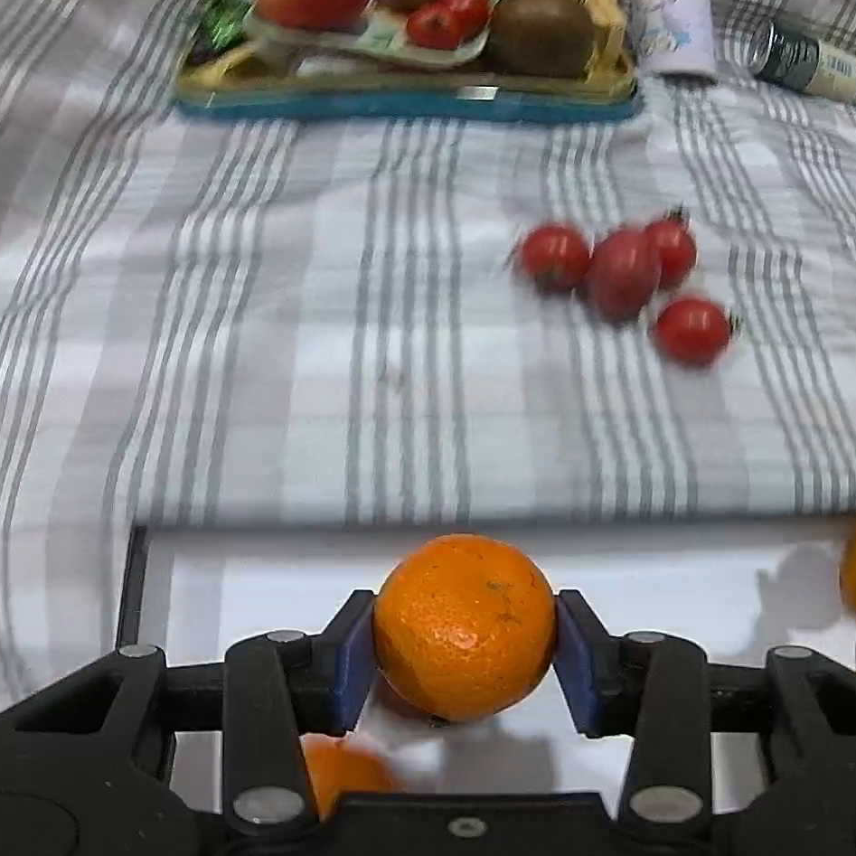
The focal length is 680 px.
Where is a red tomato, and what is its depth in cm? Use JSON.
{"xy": [692, 331], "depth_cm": 29.7}
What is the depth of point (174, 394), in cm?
27.3
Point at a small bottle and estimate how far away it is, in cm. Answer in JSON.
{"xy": [672, 29], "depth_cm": 42.1}
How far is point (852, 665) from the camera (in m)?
0.254
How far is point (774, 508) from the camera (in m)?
0.279
